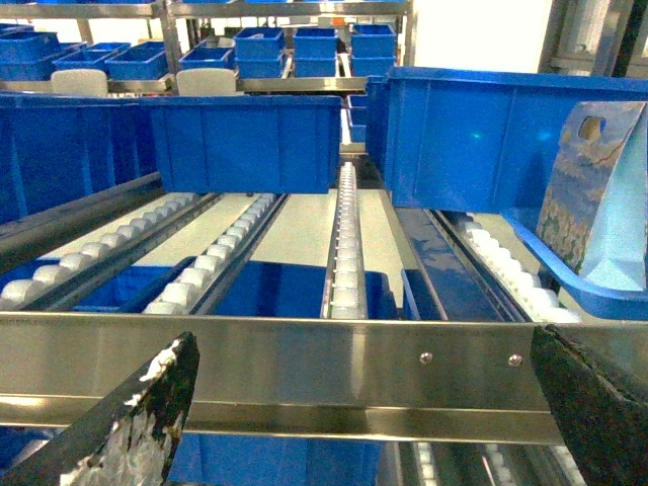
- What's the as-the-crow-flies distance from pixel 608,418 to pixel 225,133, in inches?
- 28.6 in
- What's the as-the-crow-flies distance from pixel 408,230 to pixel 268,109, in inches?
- 14.2 in
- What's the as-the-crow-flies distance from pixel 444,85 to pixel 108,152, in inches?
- 21.4 in
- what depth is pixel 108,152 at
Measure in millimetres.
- 676 mm
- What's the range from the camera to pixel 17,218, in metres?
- 0.504 m
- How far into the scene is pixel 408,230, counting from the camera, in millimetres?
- 494 mm
